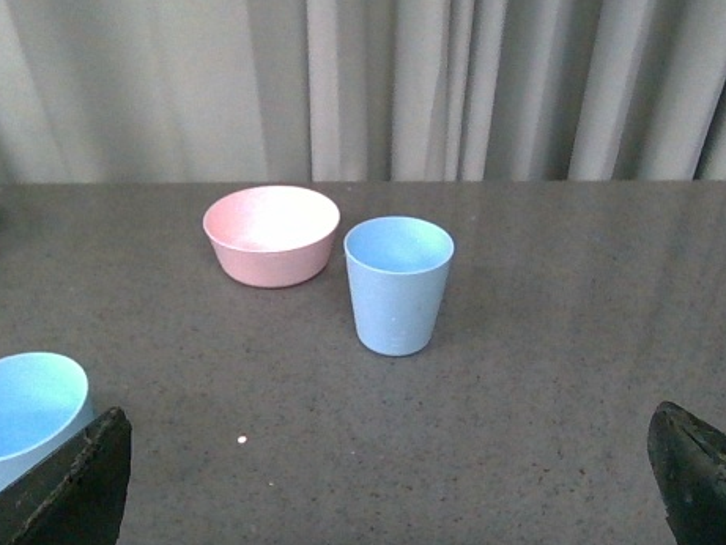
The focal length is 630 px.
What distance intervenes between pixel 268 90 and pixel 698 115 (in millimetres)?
461

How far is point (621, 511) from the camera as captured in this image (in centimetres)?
35.7

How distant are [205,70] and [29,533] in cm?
65.1

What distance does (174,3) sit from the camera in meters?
0.62

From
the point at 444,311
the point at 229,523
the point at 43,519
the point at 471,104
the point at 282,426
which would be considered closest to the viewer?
the point at 43,519

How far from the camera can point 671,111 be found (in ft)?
2.29

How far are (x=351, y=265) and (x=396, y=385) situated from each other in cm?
9.0

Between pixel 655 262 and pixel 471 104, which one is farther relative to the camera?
pixel 471 104

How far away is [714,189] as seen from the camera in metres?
0.72

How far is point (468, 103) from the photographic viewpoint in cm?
67.7

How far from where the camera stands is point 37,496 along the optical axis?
7.4 cm

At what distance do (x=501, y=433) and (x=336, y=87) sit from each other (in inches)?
16.01

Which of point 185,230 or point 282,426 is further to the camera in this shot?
point 185,230

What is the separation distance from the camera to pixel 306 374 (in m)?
0.45

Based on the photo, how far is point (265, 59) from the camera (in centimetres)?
64.7

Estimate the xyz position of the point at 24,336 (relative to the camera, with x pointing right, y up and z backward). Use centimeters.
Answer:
(-26.7, -5.0, -48.0)

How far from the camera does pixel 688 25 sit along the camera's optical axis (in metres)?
0.65

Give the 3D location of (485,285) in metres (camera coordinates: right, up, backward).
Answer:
(0.106, -0.012, -0.551)

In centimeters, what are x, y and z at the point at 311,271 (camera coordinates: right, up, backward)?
(-4.6, 0.1, -54.6)

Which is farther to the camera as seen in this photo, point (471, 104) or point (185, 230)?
point (471, 104)

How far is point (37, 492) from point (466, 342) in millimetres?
427

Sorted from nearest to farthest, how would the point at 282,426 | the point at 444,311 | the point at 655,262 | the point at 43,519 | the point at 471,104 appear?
the point at 43,519 < the point at 282,426 < the point at 444,311 < the point at 655,262 < the point at 471,104

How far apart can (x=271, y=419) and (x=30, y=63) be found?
484mm
